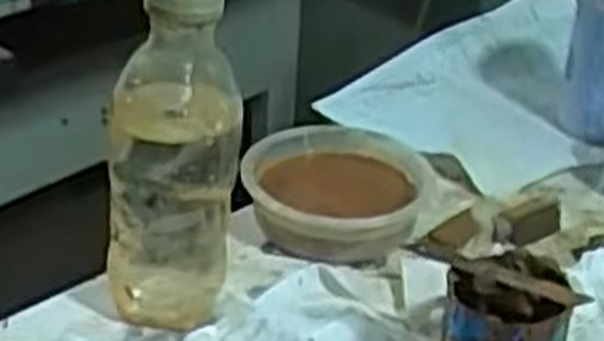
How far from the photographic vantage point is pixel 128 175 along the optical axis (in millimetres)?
631

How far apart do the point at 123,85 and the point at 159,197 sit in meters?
0.064

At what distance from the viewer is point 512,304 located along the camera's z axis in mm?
608

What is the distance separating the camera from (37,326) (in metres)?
0.662

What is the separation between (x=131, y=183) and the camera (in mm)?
633

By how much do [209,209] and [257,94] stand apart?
1491mm

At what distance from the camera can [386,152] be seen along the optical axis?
0.815 metres

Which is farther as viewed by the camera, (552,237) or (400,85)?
(400,85)

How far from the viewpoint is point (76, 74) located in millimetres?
1711

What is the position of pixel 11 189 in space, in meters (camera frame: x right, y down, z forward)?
(-0.426, 0.028, 1.659)

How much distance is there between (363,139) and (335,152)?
0.024 m

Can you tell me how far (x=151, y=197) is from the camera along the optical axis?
2.009 ft

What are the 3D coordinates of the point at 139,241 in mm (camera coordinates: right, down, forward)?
(-92, 40, 637)

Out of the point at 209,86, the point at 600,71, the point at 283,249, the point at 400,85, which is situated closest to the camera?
the point at 209,86

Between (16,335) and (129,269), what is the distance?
7.5 cm

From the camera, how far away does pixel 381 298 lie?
702mm

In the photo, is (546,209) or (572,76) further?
(572,76)

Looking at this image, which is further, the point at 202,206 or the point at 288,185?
the point at 288,185

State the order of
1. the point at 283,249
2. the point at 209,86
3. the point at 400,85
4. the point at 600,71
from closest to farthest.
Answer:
1. the point at 209,86
2. the point at 283,249
3. the point at 600,71
4. the point at 400,85

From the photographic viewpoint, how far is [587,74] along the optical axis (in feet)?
2.865

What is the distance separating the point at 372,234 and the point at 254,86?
1.387 meters

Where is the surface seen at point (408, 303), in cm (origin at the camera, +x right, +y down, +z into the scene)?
(6.5, 8.2, 69.3)

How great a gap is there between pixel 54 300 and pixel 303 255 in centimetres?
16.4
